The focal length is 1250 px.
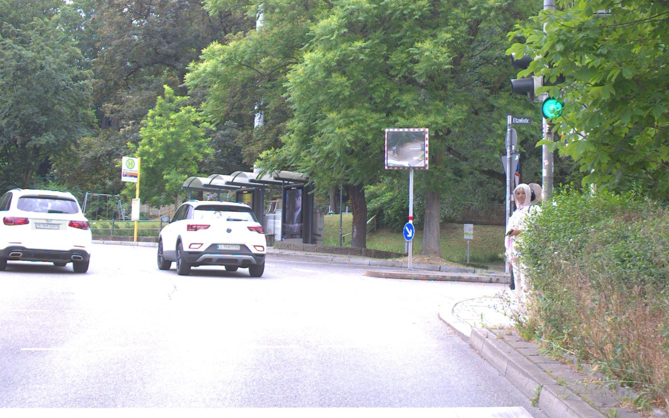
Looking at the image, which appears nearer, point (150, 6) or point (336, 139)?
point (336, 139)

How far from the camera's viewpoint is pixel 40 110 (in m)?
57.0

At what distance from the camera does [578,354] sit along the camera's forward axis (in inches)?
391

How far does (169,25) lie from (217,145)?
13.6 metres

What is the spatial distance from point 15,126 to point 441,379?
51.8m

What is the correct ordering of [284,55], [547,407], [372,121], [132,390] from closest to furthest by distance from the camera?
[547,407]
[132,390]
[372,121]
[284,55]

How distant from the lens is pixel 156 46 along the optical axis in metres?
66.9

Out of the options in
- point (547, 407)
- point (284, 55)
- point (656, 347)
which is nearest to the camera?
point (656, 347)

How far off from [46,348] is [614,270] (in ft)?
18.1

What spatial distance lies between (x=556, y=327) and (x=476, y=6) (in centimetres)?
2315

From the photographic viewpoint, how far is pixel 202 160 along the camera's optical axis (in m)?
56.0

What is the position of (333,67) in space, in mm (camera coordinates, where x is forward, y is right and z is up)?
(32777, -40, 3668)

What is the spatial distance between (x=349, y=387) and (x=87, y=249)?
14.8m

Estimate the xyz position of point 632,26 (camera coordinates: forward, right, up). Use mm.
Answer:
(11456, 2726, 1656)

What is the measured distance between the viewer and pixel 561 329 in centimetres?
1035

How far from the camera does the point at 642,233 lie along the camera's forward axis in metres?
8.99

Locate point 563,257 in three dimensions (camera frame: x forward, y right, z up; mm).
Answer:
(10744, 1956, -414)

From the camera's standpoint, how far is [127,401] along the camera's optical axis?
9005 mm

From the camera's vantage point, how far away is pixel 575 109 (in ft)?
34.5

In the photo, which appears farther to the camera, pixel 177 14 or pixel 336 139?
pixel 177 14

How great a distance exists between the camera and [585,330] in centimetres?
899

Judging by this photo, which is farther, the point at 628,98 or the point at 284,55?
the point at 284,55

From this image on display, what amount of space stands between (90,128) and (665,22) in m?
50.9
